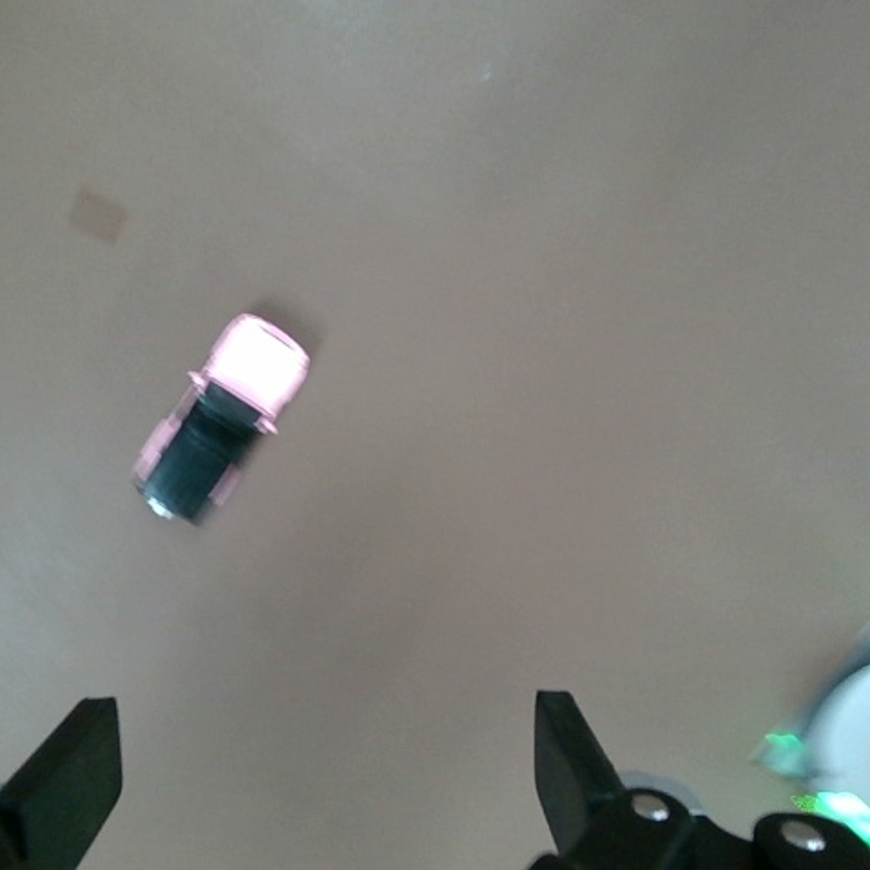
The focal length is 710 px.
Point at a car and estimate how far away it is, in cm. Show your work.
Location: (185, 472)
Opposite edges: (152, 511), (283, 332)
Apparent size = sqrt((283 - 152)**2 + (511 - 332)**2) = 222 px
Real size ~ 13.6 cm
Distance from the camera = focal length * real size / apparent size = 710 * 13.6 / 222 = 43.5 cm
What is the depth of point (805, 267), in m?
0.465
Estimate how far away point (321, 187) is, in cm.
42.3
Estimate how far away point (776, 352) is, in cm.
47.9
